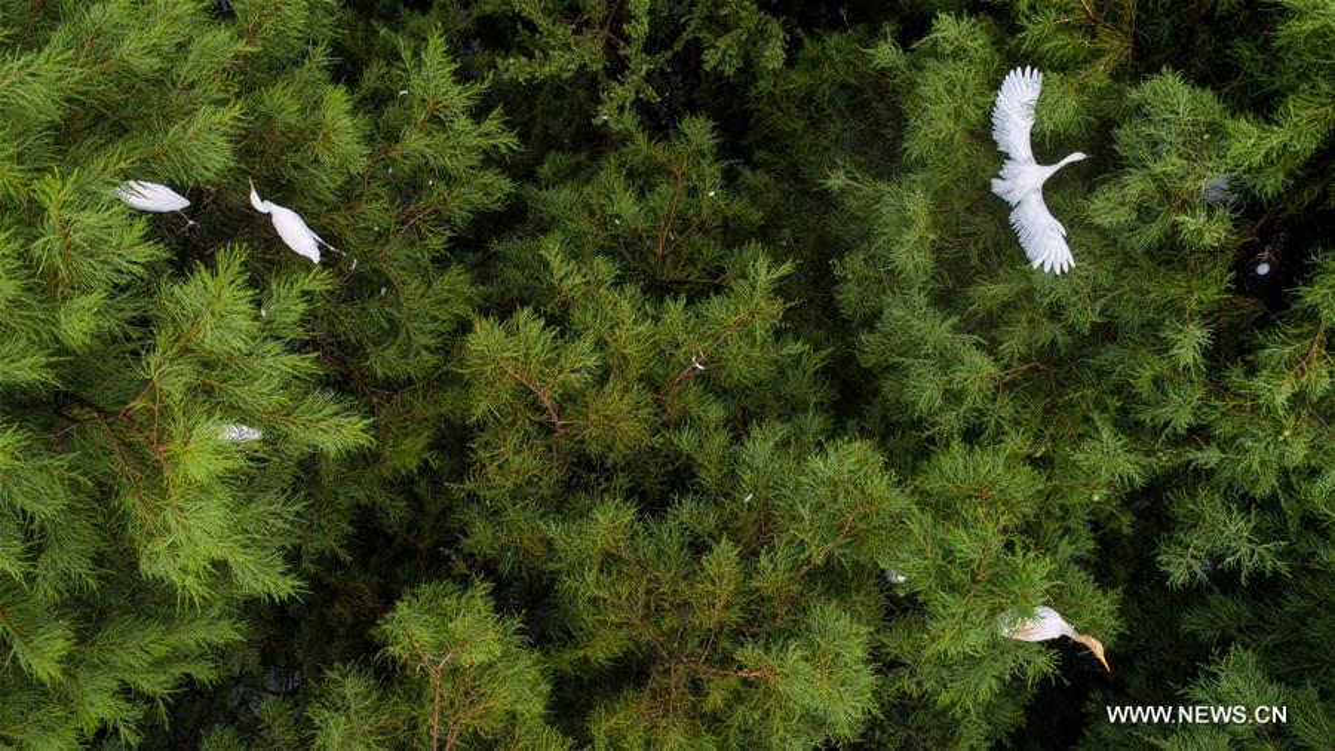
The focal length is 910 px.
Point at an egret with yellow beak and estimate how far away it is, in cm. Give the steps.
Location: (1047, 630)
Edges: (1001, 616), (1102, 646)
Apparent span = √((1102 - 1001)² + (646 - 616)²) = 105 px
Physical span ≈ 46.0 cm
Depth = focal length × physical span / apparent span = 910 × 46.0 / 105 = 398.7 cm
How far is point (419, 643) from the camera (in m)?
3.951
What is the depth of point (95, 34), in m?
3.326
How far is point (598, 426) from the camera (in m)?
4.494
